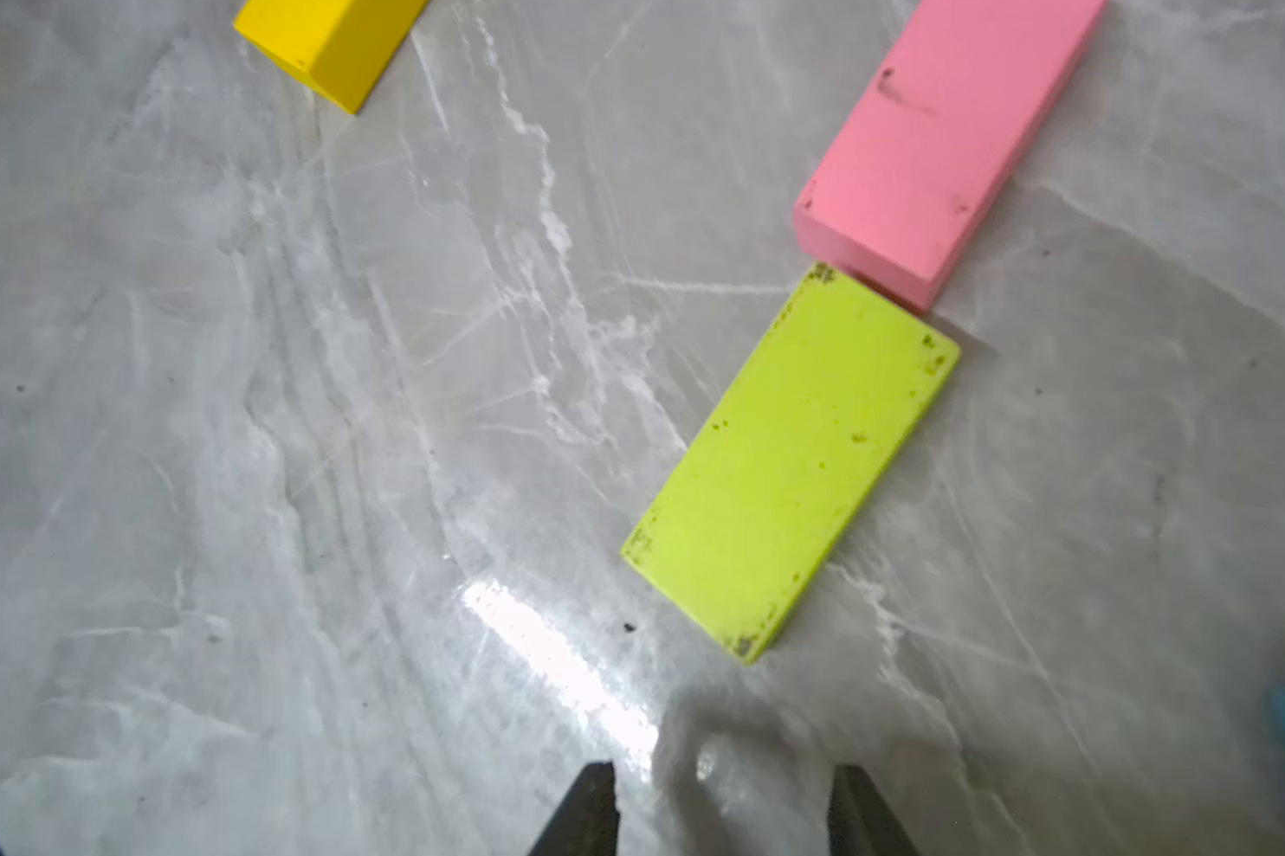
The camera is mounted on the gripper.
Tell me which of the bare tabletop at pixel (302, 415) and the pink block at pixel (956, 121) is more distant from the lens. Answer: The bare tabletop.
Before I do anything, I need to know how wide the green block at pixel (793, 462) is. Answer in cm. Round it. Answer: 3 centimeters.
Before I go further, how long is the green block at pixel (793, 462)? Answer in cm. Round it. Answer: 6 centimeters.
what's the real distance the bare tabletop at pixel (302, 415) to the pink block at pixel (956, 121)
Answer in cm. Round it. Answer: 15 centimeters.
